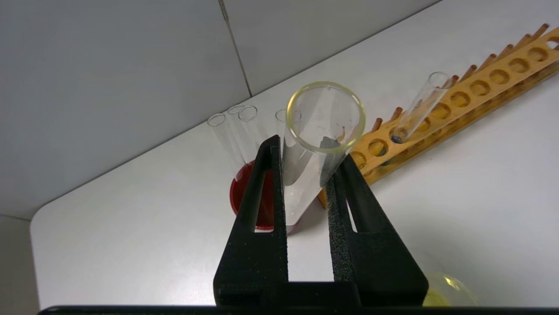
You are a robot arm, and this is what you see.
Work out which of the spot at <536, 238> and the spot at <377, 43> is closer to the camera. Of the spot at <536, 238> and the spot at <377, 43>, the lower depth value goes to the spot at <536, 238>.
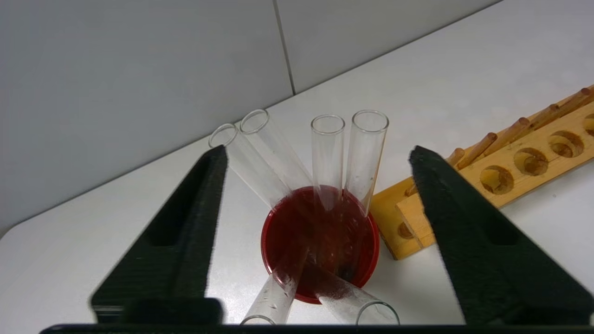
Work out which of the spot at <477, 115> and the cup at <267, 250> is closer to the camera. Of the spot at <477, 115> and the cup at <267, 250>, the lower depth value goes to the cup at <267, 250>.
